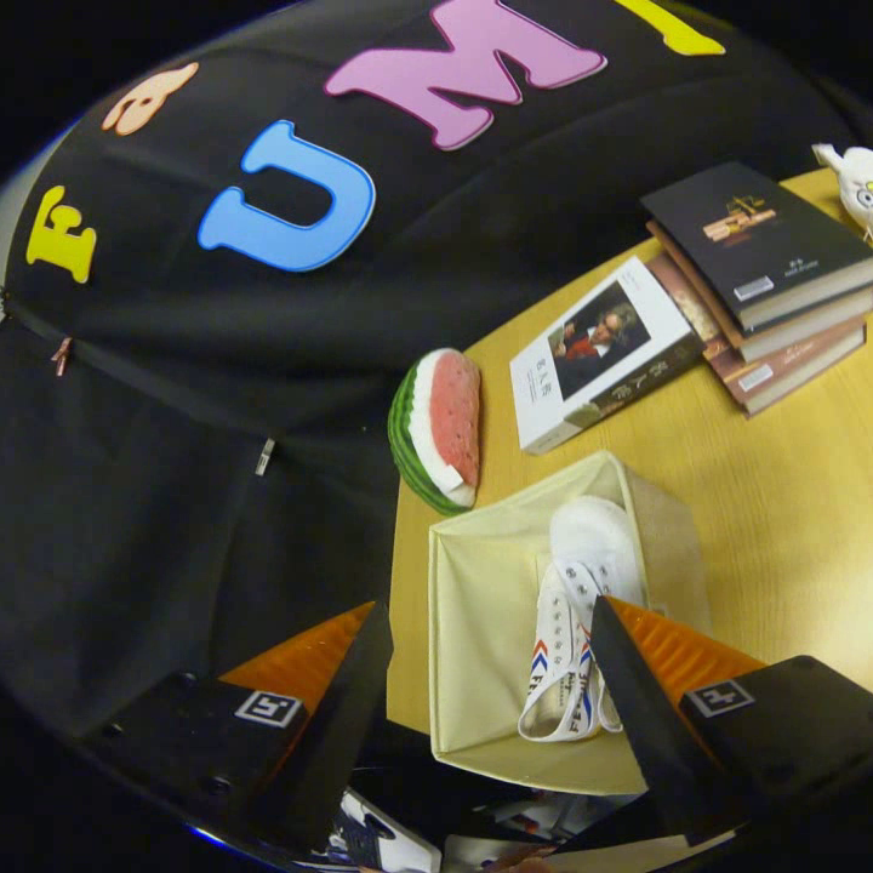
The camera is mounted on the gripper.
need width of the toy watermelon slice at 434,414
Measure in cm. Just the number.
14.4
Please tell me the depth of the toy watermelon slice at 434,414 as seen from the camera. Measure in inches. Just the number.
23.3
